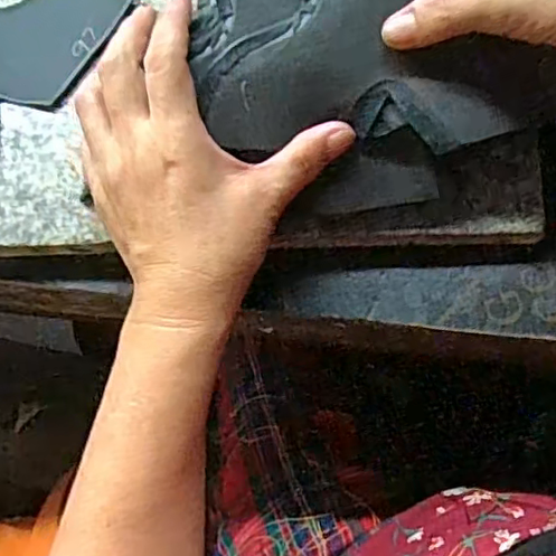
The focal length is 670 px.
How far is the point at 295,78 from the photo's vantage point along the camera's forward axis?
318mm

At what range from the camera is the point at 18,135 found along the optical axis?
391 millimetres

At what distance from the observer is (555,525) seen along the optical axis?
0.371 meters

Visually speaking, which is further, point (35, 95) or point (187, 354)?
point (35, 95)

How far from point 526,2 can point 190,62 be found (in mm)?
152

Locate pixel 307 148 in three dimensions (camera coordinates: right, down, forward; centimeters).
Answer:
(1.4, -6.2, 32.1)

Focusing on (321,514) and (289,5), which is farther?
(321,514)

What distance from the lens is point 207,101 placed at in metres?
0.323

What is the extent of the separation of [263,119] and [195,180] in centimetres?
4.8

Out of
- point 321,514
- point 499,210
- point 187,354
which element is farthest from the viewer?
point 321,514

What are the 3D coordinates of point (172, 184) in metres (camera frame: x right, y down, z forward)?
(-0.046, -0.042, 0.307)

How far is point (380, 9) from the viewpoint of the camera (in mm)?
305

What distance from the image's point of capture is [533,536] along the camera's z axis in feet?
1.201

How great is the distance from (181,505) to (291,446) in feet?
0.769

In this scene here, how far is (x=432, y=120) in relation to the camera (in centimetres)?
30.9

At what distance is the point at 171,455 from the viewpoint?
0.299 m

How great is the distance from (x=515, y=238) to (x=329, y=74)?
4.92 inches

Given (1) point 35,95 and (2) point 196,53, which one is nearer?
(2) point 196,53

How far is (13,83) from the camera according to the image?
401 millimetres

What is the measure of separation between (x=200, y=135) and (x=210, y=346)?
96mm

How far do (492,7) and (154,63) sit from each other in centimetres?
14.9

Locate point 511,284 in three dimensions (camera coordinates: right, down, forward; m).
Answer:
(0.124, 0.004, 0.345)

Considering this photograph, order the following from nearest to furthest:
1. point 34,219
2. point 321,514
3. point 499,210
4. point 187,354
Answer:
point 187,354
point 499,210
point 34,219
point 321,514
